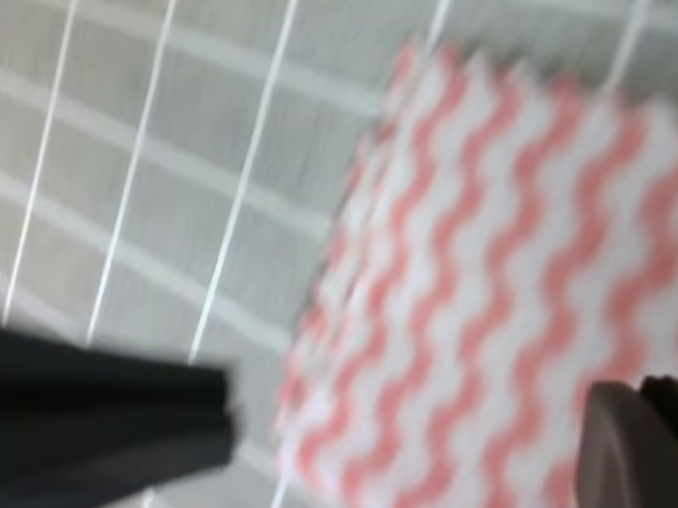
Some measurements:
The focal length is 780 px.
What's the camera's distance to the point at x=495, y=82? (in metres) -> Close to 0.193 metres.
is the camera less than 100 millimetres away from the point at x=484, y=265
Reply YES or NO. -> NO
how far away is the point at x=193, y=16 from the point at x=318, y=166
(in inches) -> Looks like 2.7 inches.
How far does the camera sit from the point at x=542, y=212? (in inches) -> Close to 7.3 inches.
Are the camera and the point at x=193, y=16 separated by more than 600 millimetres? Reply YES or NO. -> NO
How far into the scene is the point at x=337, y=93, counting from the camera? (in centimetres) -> The camera is 21.9 centimetres from the point at x=337, y=93.
